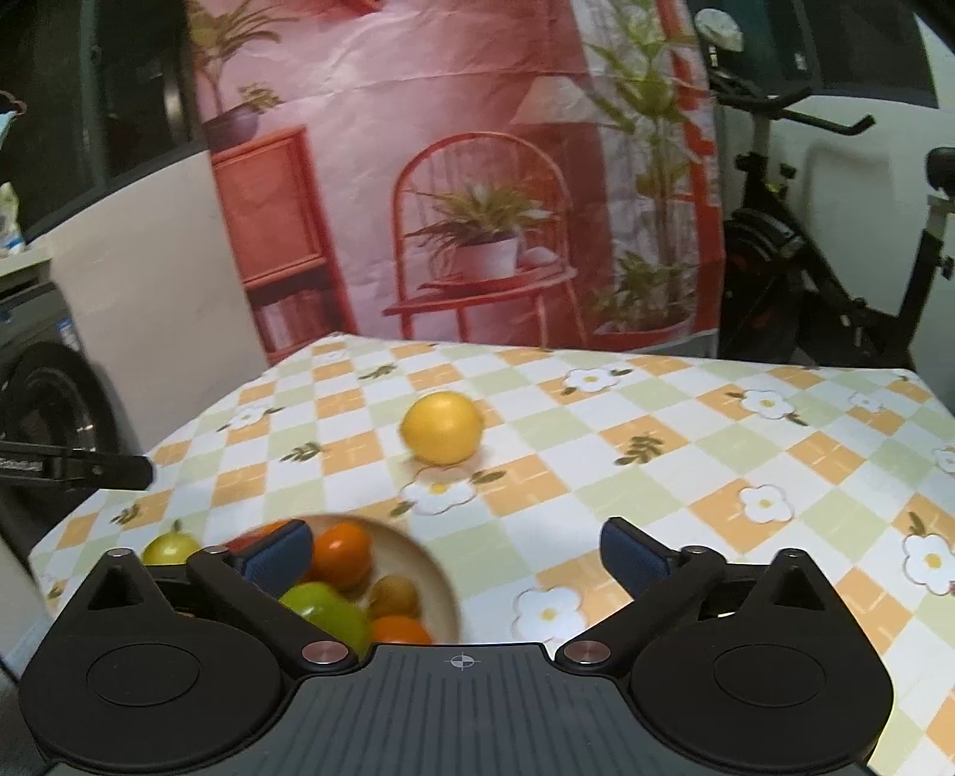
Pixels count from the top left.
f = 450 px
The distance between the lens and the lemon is 0.32 metres.
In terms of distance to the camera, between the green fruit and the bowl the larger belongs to the bowl.
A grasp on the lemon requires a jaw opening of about 0.06 metres.
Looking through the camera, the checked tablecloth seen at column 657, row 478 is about 0.29 metres away.
